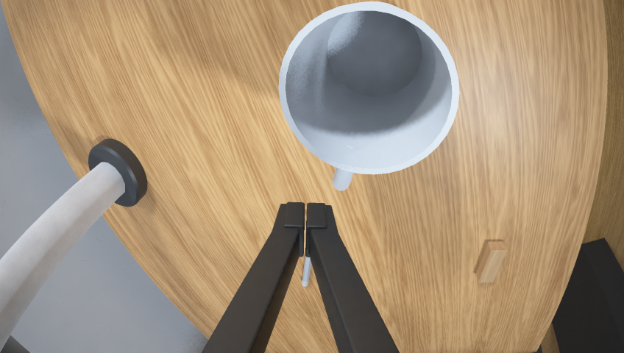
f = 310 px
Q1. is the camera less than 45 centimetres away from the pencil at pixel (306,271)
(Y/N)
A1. Y.

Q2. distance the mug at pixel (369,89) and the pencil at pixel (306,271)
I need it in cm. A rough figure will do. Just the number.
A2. 22

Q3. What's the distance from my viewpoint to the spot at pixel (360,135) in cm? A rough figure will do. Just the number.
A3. 16

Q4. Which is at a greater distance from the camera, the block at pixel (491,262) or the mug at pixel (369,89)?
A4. block

